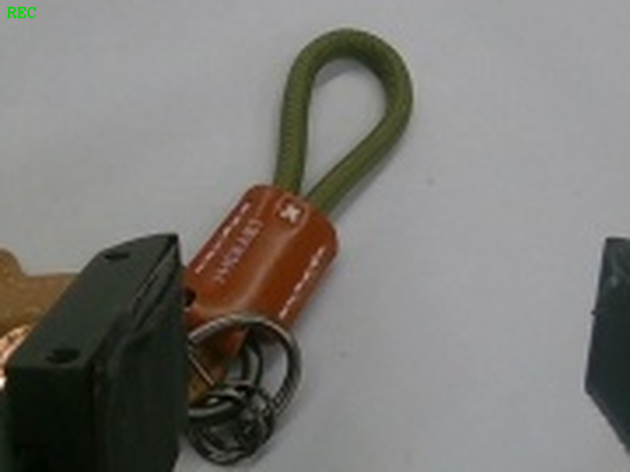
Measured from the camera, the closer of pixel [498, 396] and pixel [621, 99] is pixel [498, 396].
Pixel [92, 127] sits 19 centimetres from the camera.
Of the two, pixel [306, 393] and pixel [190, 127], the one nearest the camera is pixel [306, 393].
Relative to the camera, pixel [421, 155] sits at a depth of 21 centimetres.
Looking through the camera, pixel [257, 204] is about 17 centimetres away.
